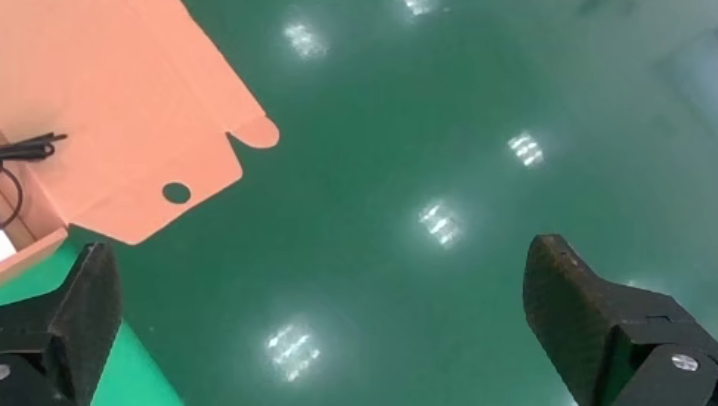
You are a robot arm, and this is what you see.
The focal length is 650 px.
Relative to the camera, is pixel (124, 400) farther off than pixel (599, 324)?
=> Yes.
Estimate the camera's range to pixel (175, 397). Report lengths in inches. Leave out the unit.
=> 19.3
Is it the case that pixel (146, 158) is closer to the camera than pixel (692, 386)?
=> No.
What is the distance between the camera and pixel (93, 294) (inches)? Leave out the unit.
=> 4.9
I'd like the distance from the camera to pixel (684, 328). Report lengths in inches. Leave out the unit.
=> 4.6
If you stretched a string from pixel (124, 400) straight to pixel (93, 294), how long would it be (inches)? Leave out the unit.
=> 15.0
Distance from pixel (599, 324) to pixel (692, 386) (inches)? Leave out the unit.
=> 1.0
